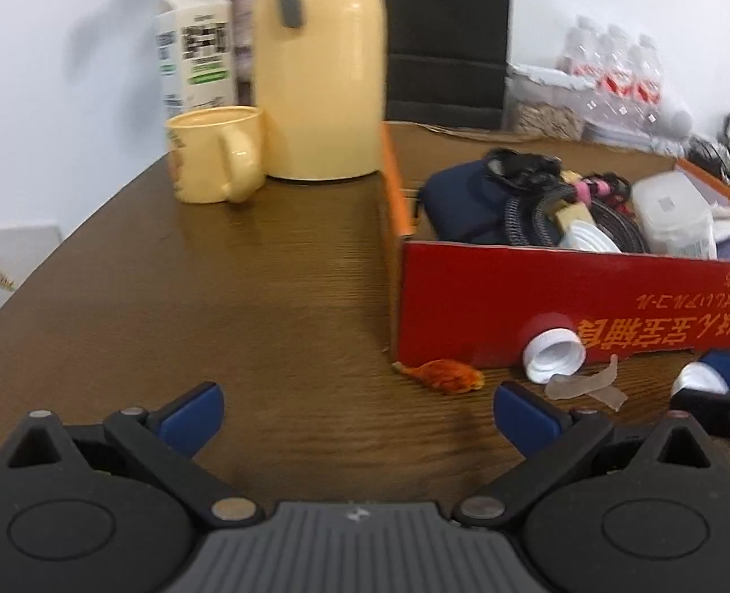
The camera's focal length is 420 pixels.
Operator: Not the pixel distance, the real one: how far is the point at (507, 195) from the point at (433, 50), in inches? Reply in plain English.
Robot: Roughly 13.2 inches in a straight line.
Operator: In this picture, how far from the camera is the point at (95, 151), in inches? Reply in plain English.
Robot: 24.6 inches, roughly.
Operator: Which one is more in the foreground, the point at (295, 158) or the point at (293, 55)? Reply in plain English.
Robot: The point at (293, 55) sits closer.
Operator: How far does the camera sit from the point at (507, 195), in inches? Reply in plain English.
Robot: 9.4 inches from the camera.
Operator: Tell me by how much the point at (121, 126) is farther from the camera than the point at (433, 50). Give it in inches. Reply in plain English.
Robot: Depth difference is 5.5 inches.
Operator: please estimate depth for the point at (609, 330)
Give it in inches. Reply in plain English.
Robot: It's about 7.4 inches away.
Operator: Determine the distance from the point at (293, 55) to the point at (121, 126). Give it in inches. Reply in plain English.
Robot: Estimated: 17.6 inches.
